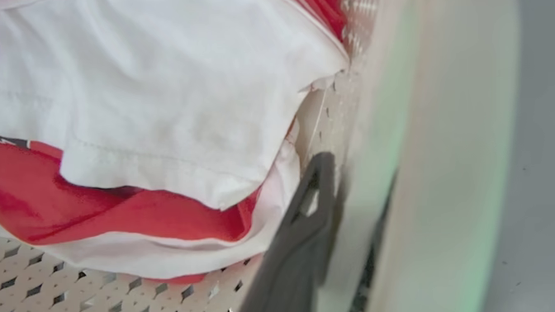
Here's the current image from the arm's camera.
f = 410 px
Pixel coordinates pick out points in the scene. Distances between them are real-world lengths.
1. For the log: distance between point (111, 54) and point (14, 271)? Tell me briefly.
Estimated: 0.110 meters.
2. How far apart are point (14, 83) and point (312, 78) in real space, point to point? Tell me briefly.
approx 0.114 meters
3. depth check: point (14, 271) vs point (111, 54), which is farther
Tell me briefly.
The more distant is point (14, 271).
4. Which of these is closer to the viewer: point (213, 247) or point (14, 83)? Tell me briefly.
It's point (14, 83).
5. Who's closer to the camera, point (219, 282) or point (42, 11)? Tell me briefly.
It's point (42, 11).
6. Length of the straight line joining point (213, 247) and point (219, 282)? Tell me briefly.
~0.019 meters
7. camera to point (312, 78) distance pls
Tell me briefly.
About 0.163 meters from the camera.
